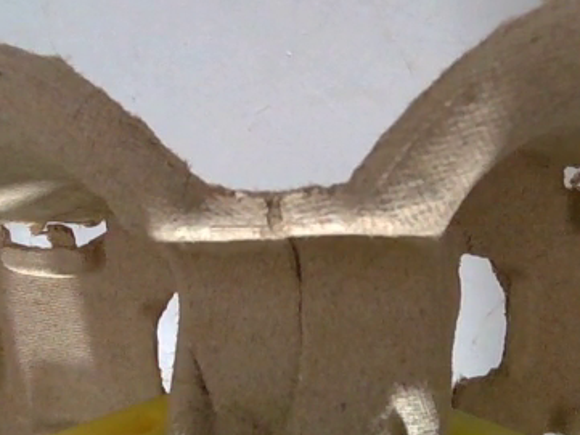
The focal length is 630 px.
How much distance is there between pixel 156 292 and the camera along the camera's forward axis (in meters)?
0.103

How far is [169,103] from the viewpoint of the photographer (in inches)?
11.21

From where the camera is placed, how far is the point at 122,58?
0.941 ft

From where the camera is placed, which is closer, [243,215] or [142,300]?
[243,215]

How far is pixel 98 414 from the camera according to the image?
0.366 ft

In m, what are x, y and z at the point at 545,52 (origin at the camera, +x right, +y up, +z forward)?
(0.023, 0.015, 0.057)

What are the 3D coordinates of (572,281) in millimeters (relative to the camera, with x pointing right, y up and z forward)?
(43, -10, 96)

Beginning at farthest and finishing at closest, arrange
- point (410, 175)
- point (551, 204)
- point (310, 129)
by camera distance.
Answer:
point (310, 129), point (551, 204), point (410, 175)

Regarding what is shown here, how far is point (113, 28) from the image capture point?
0.940ft

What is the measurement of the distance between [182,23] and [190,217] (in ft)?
0.782

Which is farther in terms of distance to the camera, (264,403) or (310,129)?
(310,129)

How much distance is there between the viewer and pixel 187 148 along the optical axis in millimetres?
285

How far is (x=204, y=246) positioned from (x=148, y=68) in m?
0.235

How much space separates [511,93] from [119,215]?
0.133 feet

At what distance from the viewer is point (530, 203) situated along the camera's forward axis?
9.2 cm

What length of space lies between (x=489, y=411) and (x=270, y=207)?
0.058m

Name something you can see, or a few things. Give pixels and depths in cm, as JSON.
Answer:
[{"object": "brown pulp cup carrier", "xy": [296, 299], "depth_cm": 6.8}]

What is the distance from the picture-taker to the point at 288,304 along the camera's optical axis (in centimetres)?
6.8
